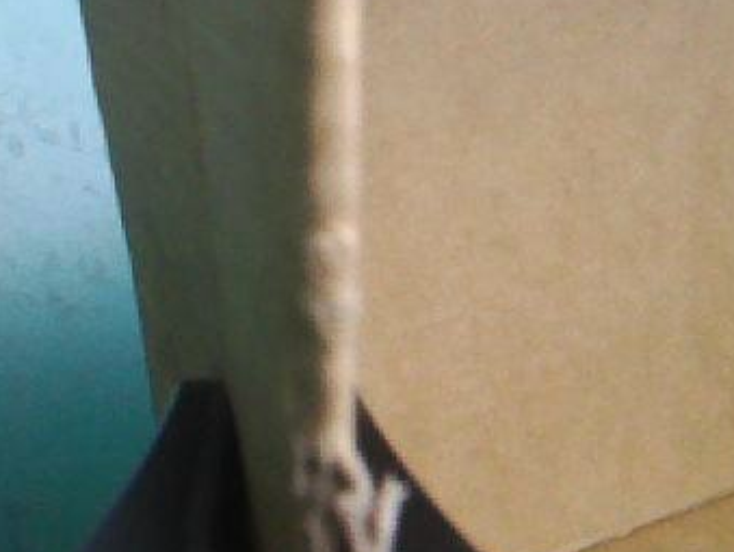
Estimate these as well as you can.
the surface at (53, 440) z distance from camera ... 30.4 cm
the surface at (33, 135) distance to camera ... 32.4 cm
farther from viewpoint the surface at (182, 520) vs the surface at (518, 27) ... the surface at (518, 27)
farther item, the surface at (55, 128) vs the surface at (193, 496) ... the surface at (55, 128)
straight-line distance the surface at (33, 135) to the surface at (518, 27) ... 18.7 cm
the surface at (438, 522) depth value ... 9.0 cm
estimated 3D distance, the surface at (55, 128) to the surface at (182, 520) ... 26.3 cm
